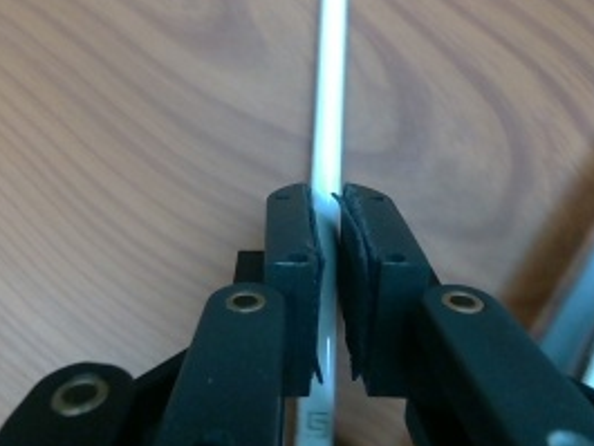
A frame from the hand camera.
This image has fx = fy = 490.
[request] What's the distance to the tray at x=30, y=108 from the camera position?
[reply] about 0.114 metres
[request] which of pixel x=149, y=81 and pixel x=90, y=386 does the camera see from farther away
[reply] pixel x=149, y=81
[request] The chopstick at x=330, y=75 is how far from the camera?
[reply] about 0.122 metres
